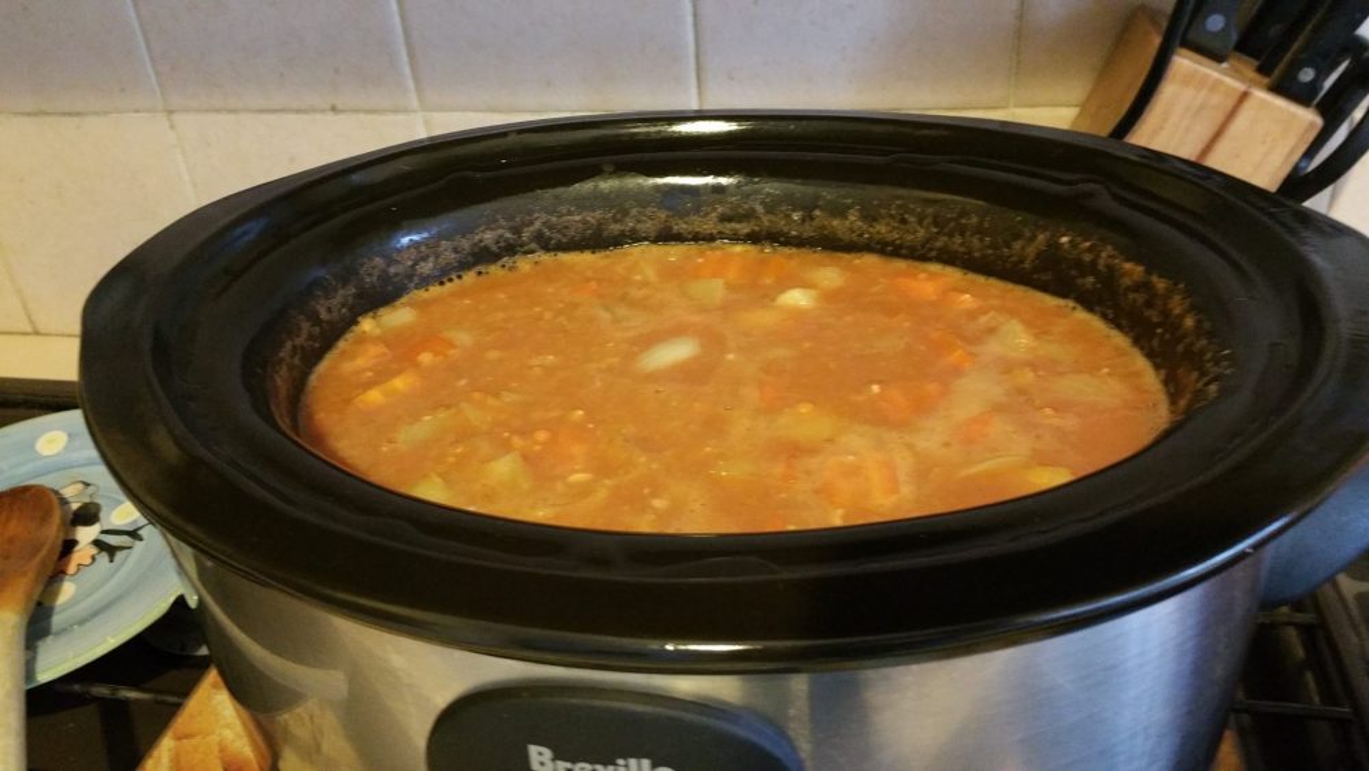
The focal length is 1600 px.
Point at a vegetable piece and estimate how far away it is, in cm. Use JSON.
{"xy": [860, 479], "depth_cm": 43.9}
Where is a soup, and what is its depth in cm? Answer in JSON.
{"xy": [724, 388], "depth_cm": 49.1}
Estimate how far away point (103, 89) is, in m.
0.671
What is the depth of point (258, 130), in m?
0.662
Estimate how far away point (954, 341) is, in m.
0.509
